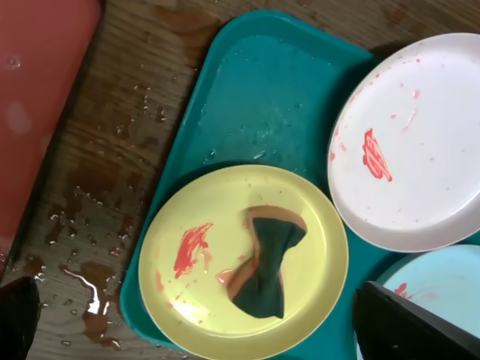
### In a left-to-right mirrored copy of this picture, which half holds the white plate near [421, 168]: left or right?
Left

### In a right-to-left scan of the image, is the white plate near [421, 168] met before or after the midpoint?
Before

